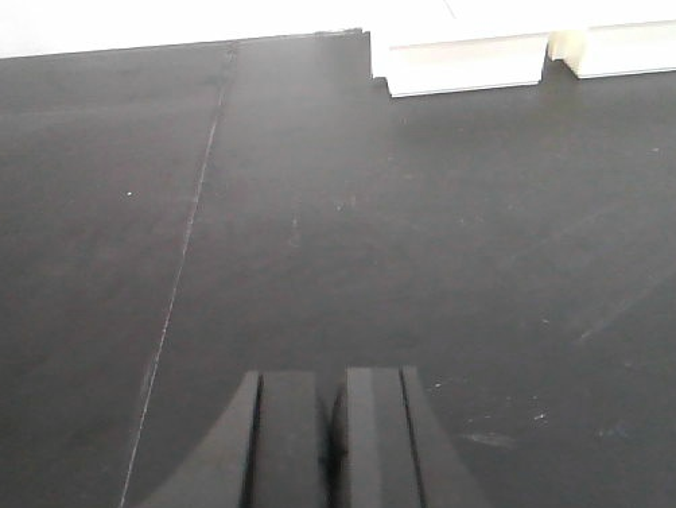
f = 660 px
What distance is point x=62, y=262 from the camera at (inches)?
It's about 16 inches away.
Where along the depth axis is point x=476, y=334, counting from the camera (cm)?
I'd estimate 33 centimeters.
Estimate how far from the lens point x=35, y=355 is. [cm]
I'd say 34 centimeters.
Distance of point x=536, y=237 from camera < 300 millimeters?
No.
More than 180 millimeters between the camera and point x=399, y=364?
Yes.
